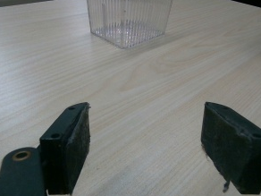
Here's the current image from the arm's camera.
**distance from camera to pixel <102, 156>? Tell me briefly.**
Roughly 0.138 m.

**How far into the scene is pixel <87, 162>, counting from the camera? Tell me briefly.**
Approximately 0.134 m.

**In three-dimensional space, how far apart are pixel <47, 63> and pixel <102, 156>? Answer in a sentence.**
I'd say 0.148 m.

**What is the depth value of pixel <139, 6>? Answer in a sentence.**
I'd say 0.245 m.

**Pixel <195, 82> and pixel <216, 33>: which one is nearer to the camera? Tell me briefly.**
pixel <195, 82>

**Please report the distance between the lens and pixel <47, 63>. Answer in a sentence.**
The depth is 0.231 m.

